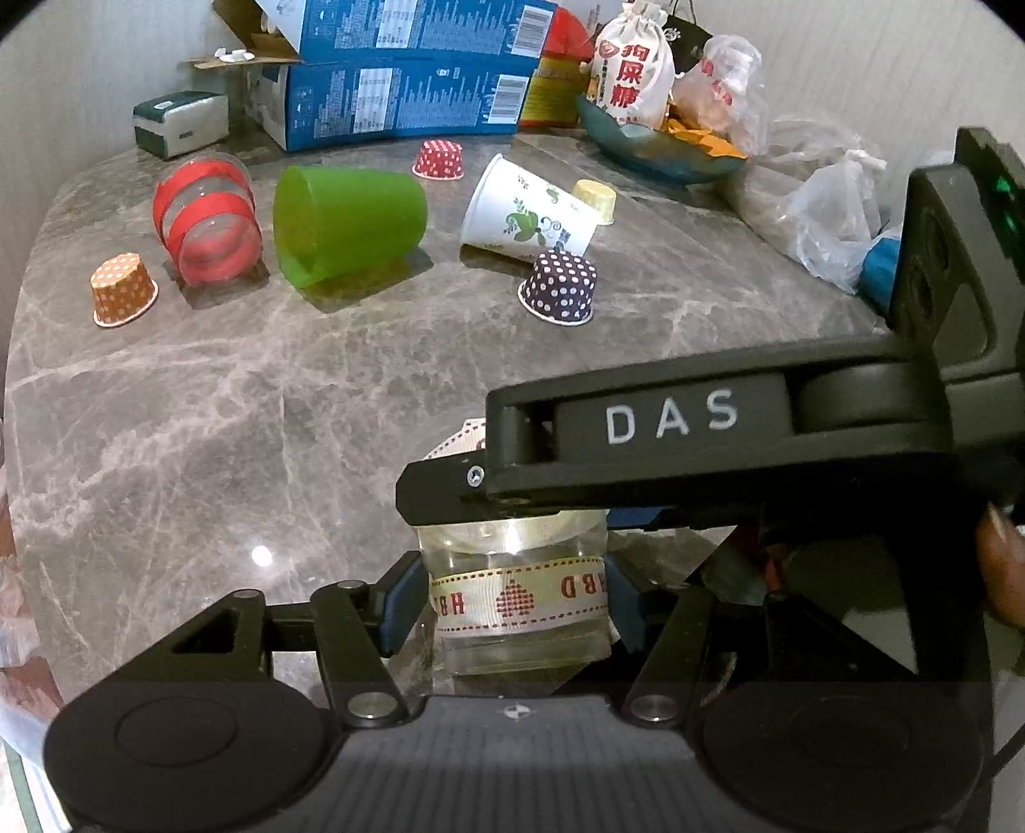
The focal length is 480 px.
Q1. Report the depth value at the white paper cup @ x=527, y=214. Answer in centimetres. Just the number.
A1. 27.1

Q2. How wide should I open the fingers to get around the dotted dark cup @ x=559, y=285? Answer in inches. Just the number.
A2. 1.7

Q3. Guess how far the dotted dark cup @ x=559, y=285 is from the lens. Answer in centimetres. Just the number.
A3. 26.6

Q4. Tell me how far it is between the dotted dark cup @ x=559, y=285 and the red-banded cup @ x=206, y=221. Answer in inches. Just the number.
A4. 8.2

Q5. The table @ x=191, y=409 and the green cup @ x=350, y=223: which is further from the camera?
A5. green cup

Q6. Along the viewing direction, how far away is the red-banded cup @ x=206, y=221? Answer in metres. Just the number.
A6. 0.201

